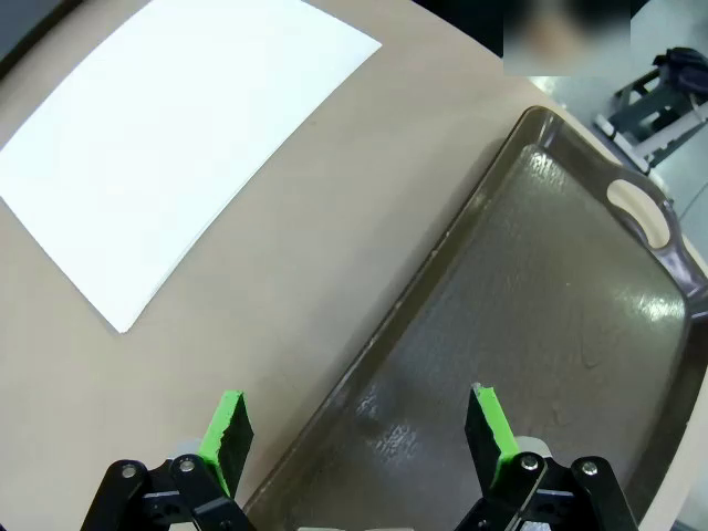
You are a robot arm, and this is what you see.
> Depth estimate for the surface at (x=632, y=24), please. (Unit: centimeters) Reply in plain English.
From the look of it, the surface at (x=632, y=24) is 177.7cm from the camera.
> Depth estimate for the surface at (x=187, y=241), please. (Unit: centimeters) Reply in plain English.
From the look of it, the surface at (x=187, y=241) is 24.8cm from the camera.
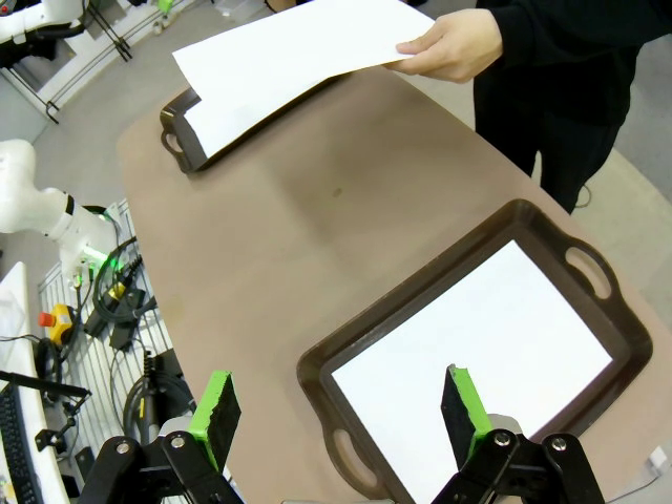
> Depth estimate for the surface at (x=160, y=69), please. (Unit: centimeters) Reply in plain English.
From the look of it, the surface at (x=160, y=69) is 262.7cm from the camera.
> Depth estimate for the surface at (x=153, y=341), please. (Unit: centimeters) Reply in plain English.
From the look of it, the surface at (x=153, y=341) is 74.1cm from the camera.
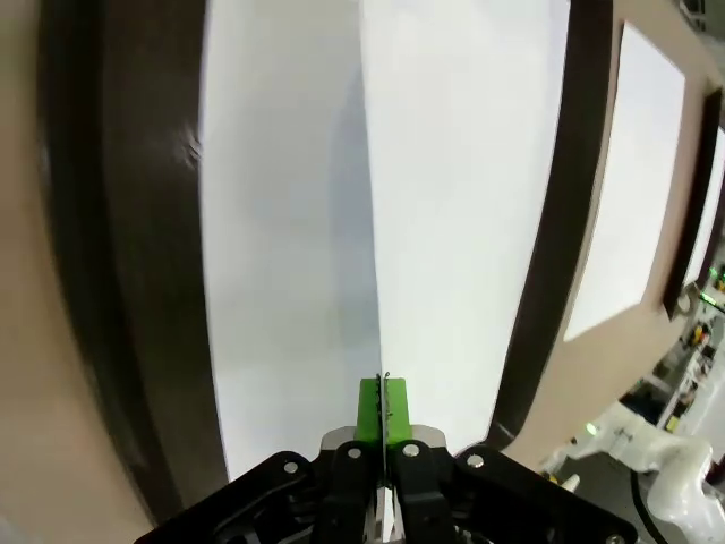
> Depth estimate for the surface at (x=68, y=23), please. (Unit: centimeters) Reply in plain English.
From the look of it, the surface at (x=68, y=23) is 9.2cm from the camera.
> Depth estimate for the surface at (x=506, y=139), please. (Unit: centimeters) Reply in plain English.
From the look of it, the surface at (x=506, y=139) is 21.6cm from the camera.
